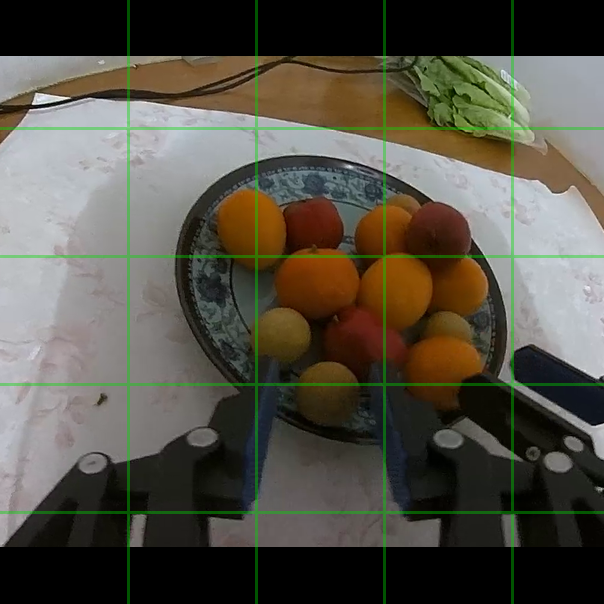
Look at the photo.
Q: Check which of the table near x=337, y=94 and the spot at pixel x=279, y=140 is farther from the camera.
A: table near x=337, y=94
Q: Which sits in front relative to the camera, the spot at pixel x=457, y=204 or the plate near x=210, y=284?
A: plate near x=210, y=284
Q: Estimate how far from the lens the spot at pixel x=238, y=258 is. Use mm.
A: 166
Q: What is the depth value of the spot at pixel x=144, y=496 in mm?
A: 69
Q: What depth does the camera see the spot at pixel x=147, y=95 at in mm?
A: 263
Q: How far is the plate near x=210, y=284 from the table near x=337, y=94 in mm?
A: 290
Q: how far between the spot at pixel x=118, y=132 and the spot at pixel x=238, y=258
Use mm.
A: 159
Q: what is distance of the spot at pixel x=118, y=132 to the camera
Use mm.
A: 226
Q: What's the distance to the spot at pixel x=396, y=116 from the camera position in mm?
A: 354
